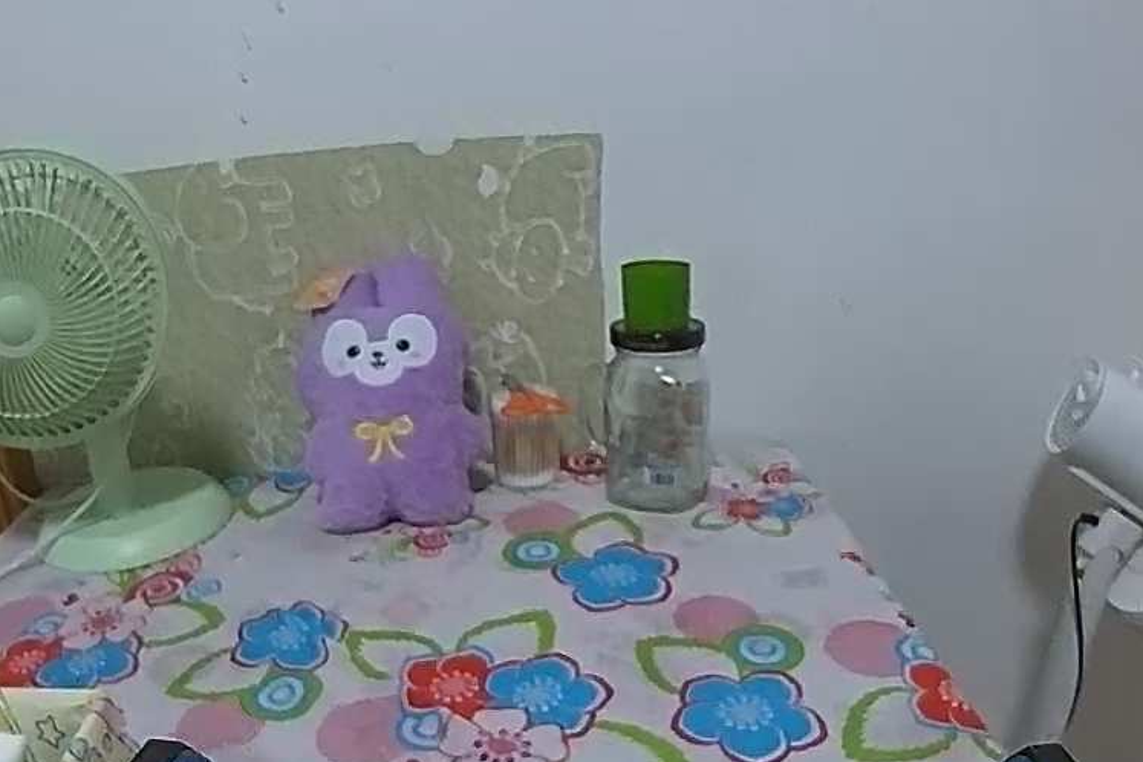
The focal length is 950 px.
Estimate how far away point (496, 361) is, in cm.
81.6
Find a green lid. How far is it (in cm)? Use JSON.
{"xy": [655, 280], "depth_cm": 66.9}
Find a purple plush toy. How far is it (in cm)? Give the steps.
Position in the image: (392, 447)
Endpoints: (303, 401), (463, 386)
Size in pixels = √((463 − 303)² + (401 − 386)²) = 161 px
True size ≈ 12.7 cm
Distance = focal length × true size ÷ size in pixels = 950 × 12.7 ÷ 161 = 74.9 cm
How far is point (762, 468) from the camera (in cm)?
79.4
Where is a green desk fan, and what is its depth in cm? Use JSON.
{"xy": [26, 288], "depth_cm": 52.6}
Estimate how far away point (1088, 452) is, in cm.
73.7
